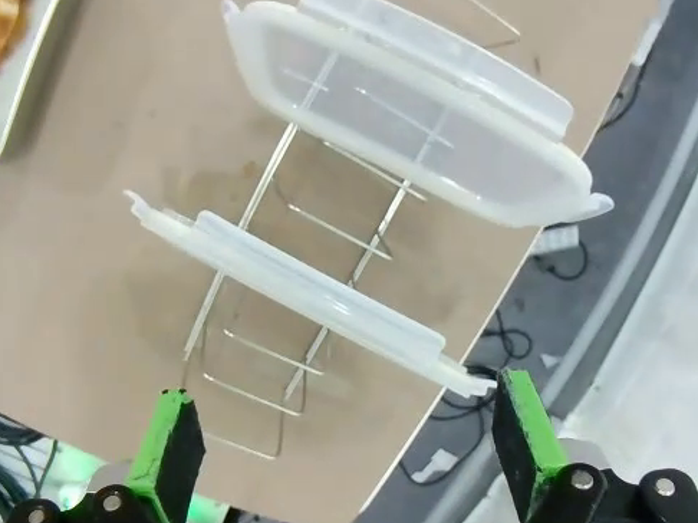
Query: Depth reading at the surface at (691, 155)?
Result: About 53.8 in
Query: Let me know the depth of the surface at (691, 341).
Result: About 48.5 in
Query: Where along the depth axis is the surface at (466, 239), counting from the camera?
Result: About 15.4 in
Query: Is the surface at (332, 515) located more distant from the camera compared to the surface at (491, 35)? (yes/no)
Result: Yes
